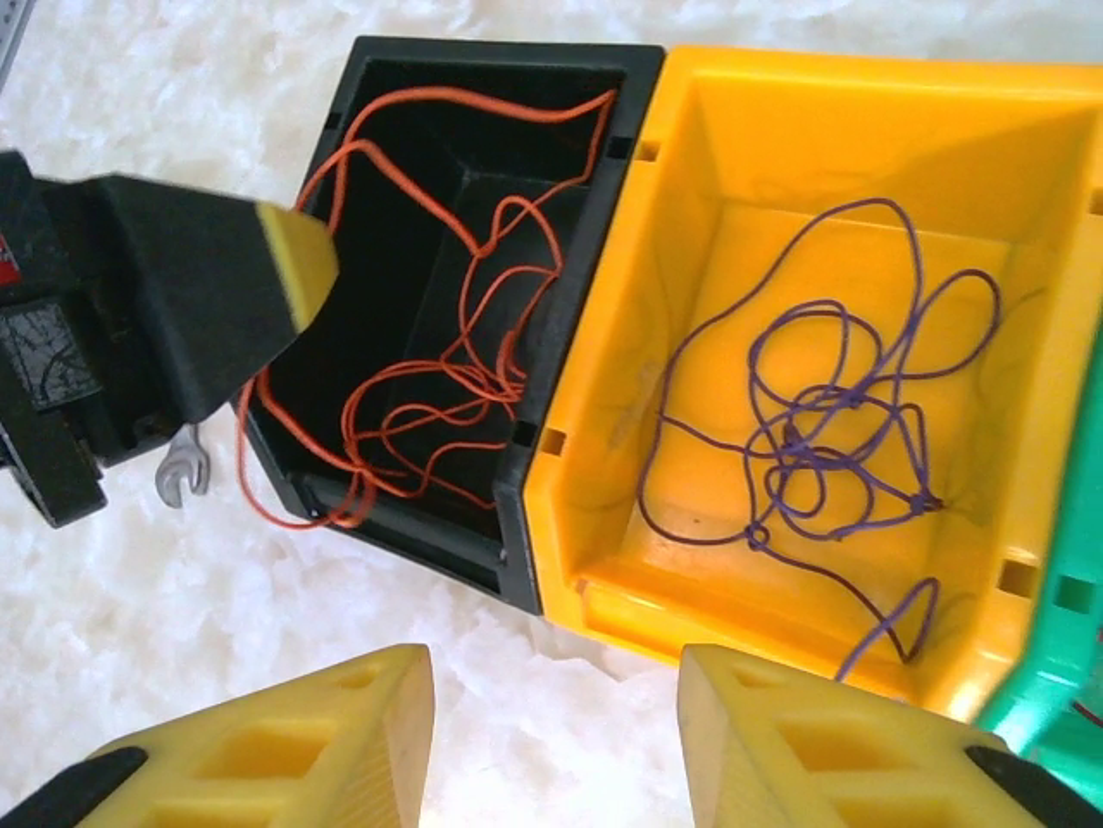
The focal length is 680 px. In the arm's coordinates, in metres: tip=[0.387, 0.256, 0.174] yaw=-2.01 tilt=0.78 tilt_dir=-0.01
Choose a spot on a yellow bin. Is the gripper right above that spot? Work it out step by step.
Yellow bin: pixel (760, 157)
Spot straight below the gripper: (702, 629)
Error right in the image ≈ 0.027 m
Error up in the image ≈ 0.151 m
Image right, in the arm's axes = (cos(yaw), sin(yaw)) = (cos(-2.01), sin(-2.01)) = (-0.425, -0.905)
Image up, in the arm's axes = (-sin(yaw), cos(yaw)) = (0.905, -0.425)
Move = error right × image right + error up × image up = 0.027 × (-0.425, -0.905) + 0.151 × (0.905, -0.425) = (0.125, -0.089) m
Target = tip + move = (0.387, 0.256) + (0.125, -0.089) = (0.512, 0.167) m
Length of the move = √(0.125² + (-0.089)²) = 0.153 m
Lined up (within 0.02 m)? 0.153 ≥ 0.02, so no
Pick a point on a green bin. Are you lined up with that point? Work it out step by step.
Green bin: pixel (1052, 690)
Spot straight below the gripper: (702, 629)
Error right in the image ≈ 0.079 m
Error up in the image ≈ -0.010 m
Image right, in the arm's axes = (cos(yaw), sin(yaw)) = (cos(-2.01), sin(-2.01)) = (-0.425, -0.905)
Image up, in the arm's axes = (-sin(yaw), cos(yaw)) = (0.905, -0.425)
Move = error right × image right + error up × image up = 0.079 × (-0.425, -0.905) + (-0.010) × (0.905, -0.425) = (-0.043, -0.067) m
Target = tip + move = (0.387, 0.256) + (-0.043, -0.067) = (0.344, 0.189) m
Length of the move = √((-0.043)² + (-0.067)²) = 0.080 m
Lined up (within 0.02 m)? 0.080 ≥ 0.02, so no
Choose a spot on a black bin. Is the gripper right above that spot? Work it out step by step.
Black bin: pixel (576, 294)
Spot straight below the gripper: (702, 629)
Error right in the image ≈ -0.024 m
Error up in the image ≈ 0.094 m
Image right, in the arm's axes = (cos(yaw), sin(yaw)) = (cos(-2.01), sin(-2.01)) = (-0.425, -0.905)
Image up, in the arm's axes = (-sin(yaw), cos(yaw)) = (0.905, -0.425)
Move = error right × image right + error up × image up = -0.024 × (-0.425, -0.905) + 0.094 × (0.905, -0.425) = (0.095, -0.018) m
Target = tip + move = (0.387, 0.256) + (0.095, -0.018) = (0.482, 0.238) m
Length of the move = √(0.095² + (-0.018)²) = 0.097 m
Lined up (within 0.02 m)? 0.097 ≥ 0.02, so no
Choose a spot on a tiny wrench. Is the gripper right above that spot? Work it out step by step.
Tiny wrench: pixel (180, 470)
Spot straight below the gripper: (702, 629)
Error right in the image ≈ -0.262 m
Error up in the image ≈ 0.069 m
Image right, in the arm's axes = (cos(yaw), sin(yaw)) = (cos(-2.01), sin(-2.01)) = (-0.425, -0.905)
Image up, in the arm's axes = (-sin(yaw), cos(yaw)) = (0.905, -0.425)
Move = error right × image right + error up × image up = -0.262 × (-0.425, -0.905) + 0.069 × (0.905, -0.425) = (0.174, 0.208) m
Target = tip + move = (0.387, 0.256) + (0.174, 0.208) = (0.561, 0.464) m
Length of the move = √(0.174² + 0.208²) = 0.271 m
Lined up (within 0.02 m)? 0.271 ≥ 0.02, so no
